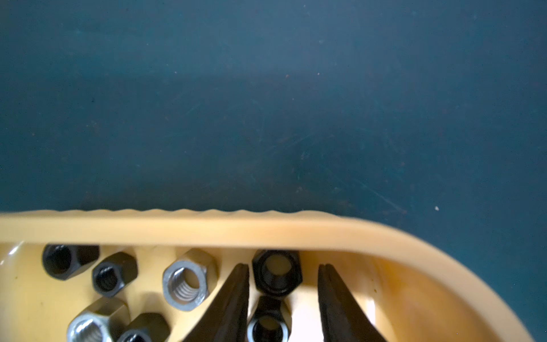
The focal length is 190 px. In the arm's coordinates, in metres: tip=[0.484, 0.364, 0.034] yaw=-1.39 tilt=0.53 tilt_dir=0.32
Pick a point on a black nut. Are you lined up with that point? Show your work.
Black nut: pixel (276, 274)
Spot straight below the gripper: (281, 273)
Error right in the picture ≈ -0.002 m
Error up in the picture ≈ -0.002 m
Picture right, in the arm's axes = (cos(yaw), sin(yaw)) = (cos(-1.39), sin(-1.39)) = (0.180, -0.984)
Picture up, in the arm's axes = (-sin(yaw), cos(yaw)) = (0.984, 0.180)
Move = error right · picture right + error up · picture up = -0.002 · (0.180, -0.984) + (-0.002) · (0.984, 0.180) = (-0.002, 0.002) m
New position = tip + move = (0.484, 0.364) + (-0.002, 0.002) = (0.482, 0.366) m
Distance to move = √((-0.002)² + 0.002²) = 0.003 m
Lined up (within 0.02 m)? 0.003 < 0.02, so yes
